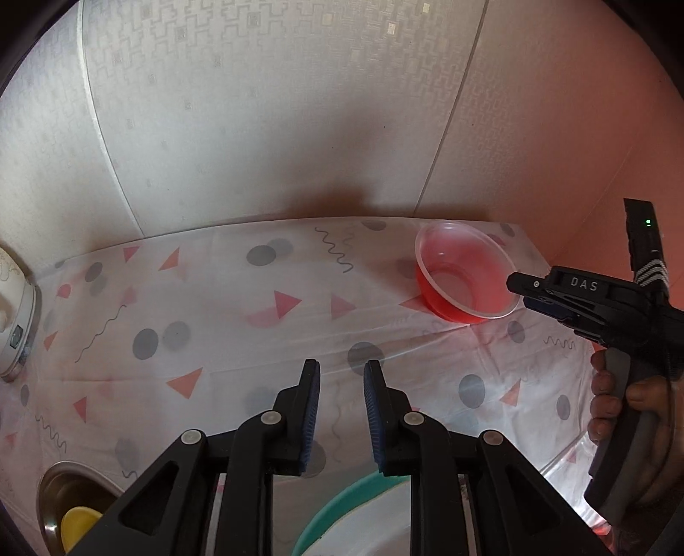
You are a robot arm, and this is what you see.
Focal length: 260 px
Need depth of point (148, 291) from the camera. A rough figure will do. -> It's roughly 22 centimetres from the lens.
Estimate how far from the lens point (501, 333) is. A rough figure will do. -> The camera is 25 centimetres from point (501, 333).
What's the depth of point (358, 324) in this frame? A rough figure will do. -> 23 centimetres.
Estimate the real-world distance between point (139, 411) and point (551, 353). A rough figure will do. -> approx 43 centimetres
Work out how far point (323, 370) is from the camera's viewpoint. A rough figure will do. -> Maybe 21 centimetres.
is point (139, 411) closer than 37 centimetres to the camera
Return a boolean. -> True
